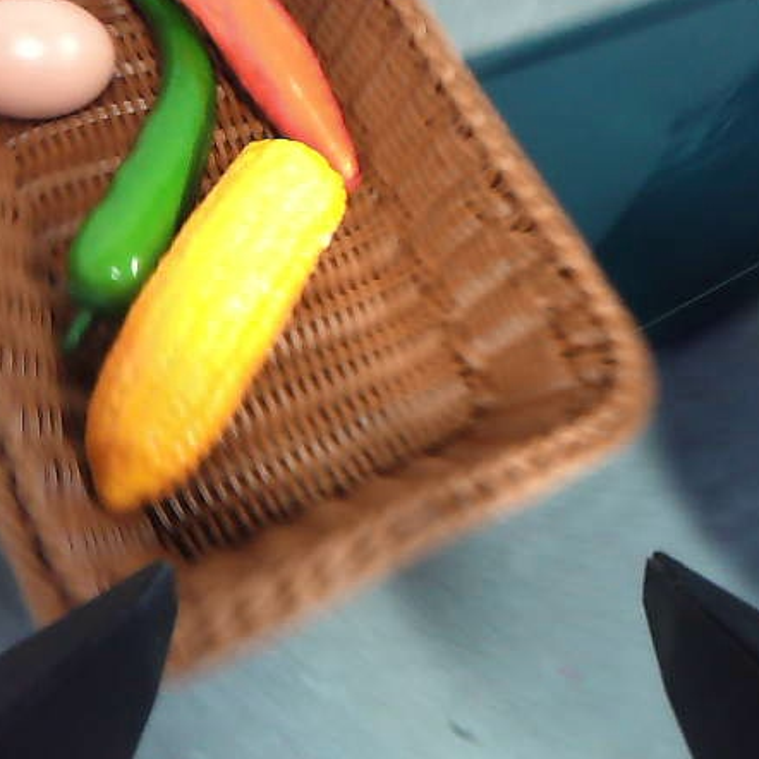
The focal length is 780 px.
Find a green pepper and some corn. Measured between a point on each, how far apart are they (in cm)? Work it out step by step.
Green pepper: at (119, 244), depth ≈ 26.8 cm
Corn: at (203, 325), depth ≈ 24.7 cm
Gap in the image plane ≈ 4.5 cm
Depth gap = 26.8 - 24.7 = 2.1 cm
Straight-line distance = √(gap in the image plane² + depth gap²) = √(4.5² + 2.1²) = 5.0 cm
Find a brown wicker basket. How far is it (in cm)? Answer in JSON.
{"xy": [459, 363], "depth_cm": 30.5}
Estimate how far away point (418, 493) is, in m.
0.230
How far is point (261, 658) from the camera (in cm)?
26.5
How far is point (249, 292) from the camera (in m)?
0.255
